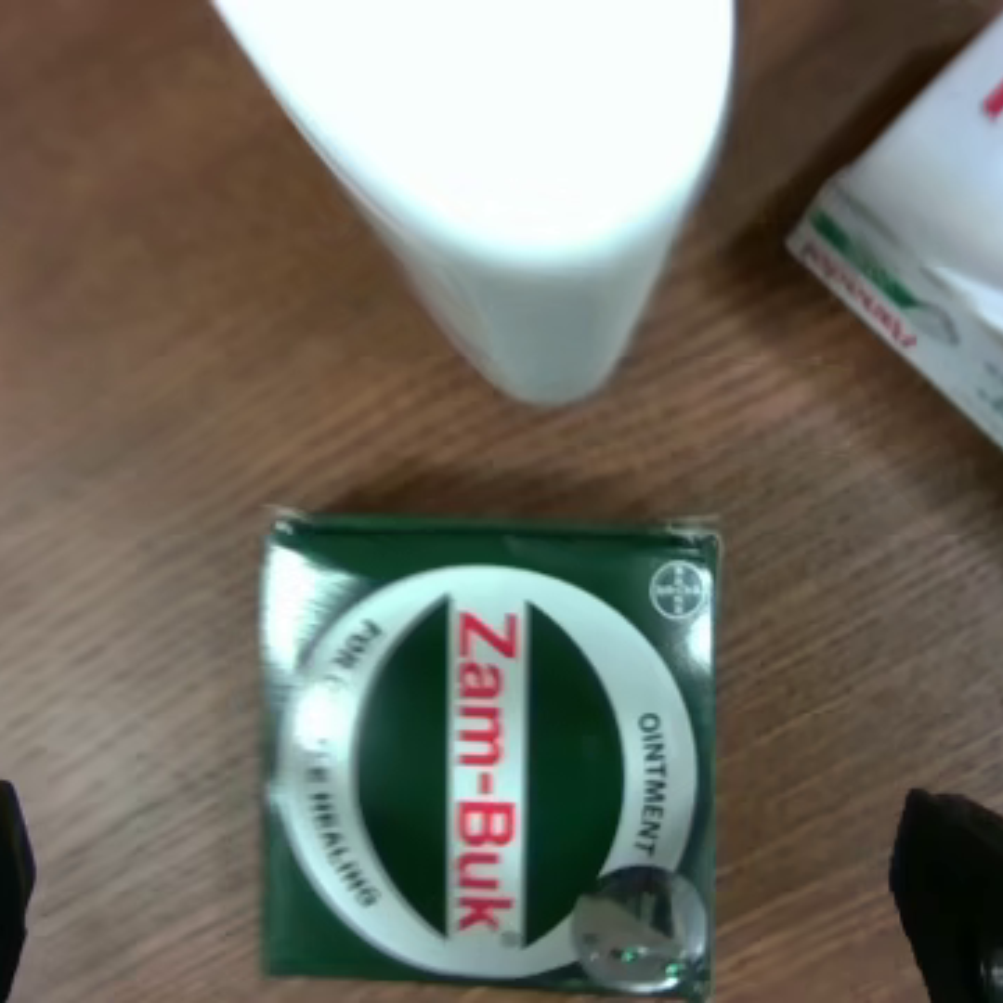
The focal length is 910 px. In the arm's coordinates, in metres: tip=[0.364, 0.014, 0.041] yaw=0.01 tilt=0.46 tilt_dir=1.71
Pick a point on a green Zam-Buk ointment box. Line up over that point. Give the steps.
Green Zam-Buk ointment box: at (488, 683)
Going straight down, the gripper lands at: (494, 770)
Gap right in the picture ~ -0.001 m
Gap up in the picture ~ 0.011 m
Picture right, in the arm's axes = (cos(yaw), sin(yaw)) = (cos(0.01), sin(0.01)) = (1.000, 0.010)
Picture up, in the arm's axes = (-sin(yaw), cos(yaw)) = (-0.010, 1.000)
Move = gap right * picture right + gap up * picture up = -0.001 * (1.000, 0.010) + 0.011 * (-0.010, 1.000) = (-0.001, 0.011) m
Goal = tip + move = (0.364, 0.014) + (-0.001, 0.011) = (0.363, 0.025) m
Length of the move = sqrt((-0.001)**2 + 0.011**2) = 0.011 m
Already lined up (within 0.02 m)? 0.011 < 0.02, so yes
